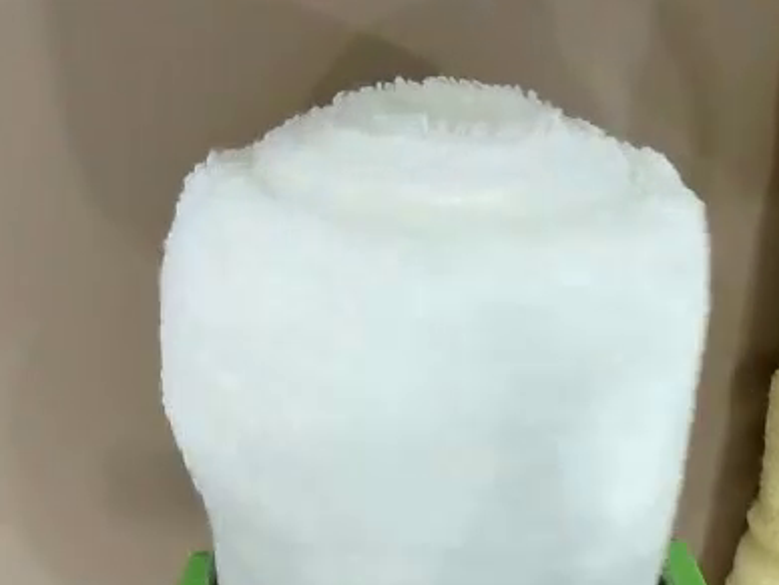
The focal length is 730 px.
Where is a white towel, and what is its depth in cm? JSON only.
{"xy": [434, 473], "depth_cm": 8.5}
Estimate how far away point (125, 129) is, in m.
0.121
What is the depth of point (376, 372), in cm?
8.0
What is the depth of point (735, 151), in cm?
16.5
